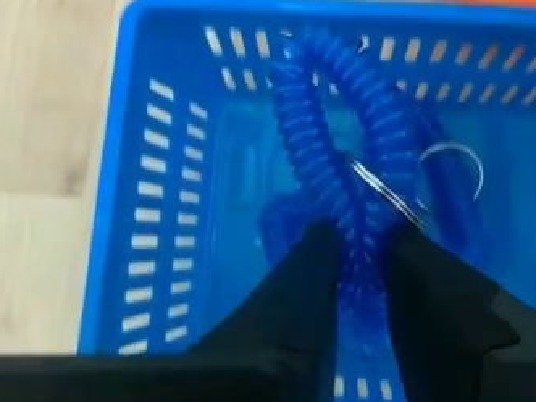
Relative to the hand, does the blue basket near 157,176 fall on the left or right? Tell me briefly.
For the blue basket near 157,176, it's left.

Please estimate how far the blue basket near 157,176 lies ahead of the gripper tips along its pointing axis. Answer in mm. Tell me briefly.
Around 39 millimeters forward.

